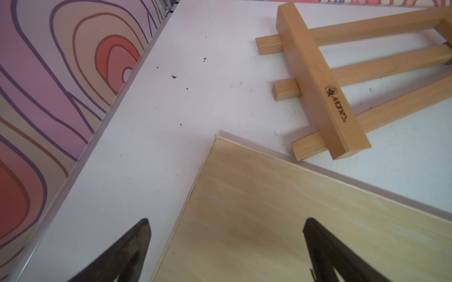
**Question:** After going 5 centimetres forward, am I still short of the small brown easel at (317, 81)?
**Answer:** yep

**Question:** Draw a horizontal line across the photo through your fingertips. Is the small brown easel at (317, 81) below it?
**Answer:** Nope.

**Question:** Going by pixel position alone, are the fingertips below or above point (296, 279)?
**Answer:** The fingertips appear above point (296, 279) in the picture.

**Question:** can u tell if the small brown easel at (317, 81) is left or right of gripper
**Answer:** That's right.

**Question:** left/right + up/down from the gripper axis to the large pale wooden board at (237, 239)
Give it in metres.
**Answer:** The gripper should go 0.010 metres right and 0.056 metres down.

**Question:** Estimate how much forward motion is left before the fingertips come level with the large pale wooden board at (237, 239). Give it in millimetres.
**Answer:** 29 millimetres forward.

